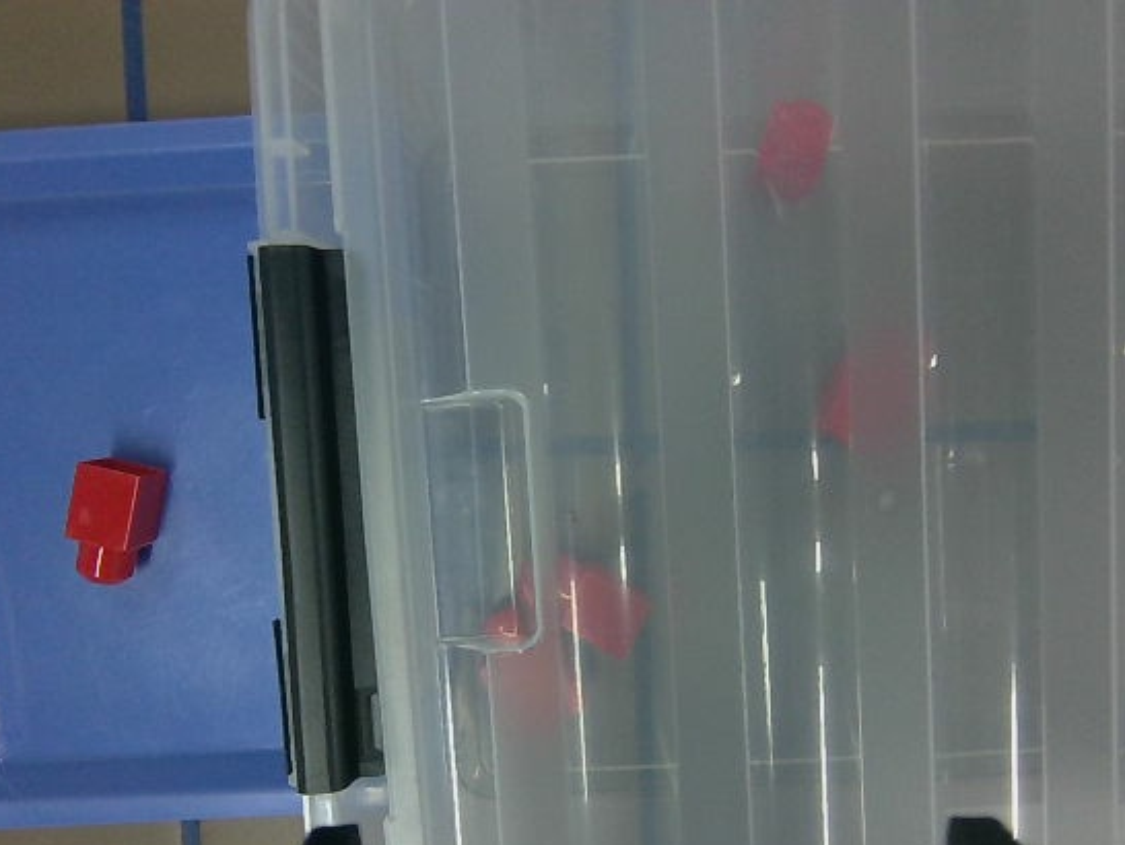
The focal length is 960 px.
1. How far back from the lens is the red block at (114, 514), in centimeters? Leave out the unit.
45.5
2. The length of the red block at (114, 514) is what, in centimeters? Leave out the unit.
6.1
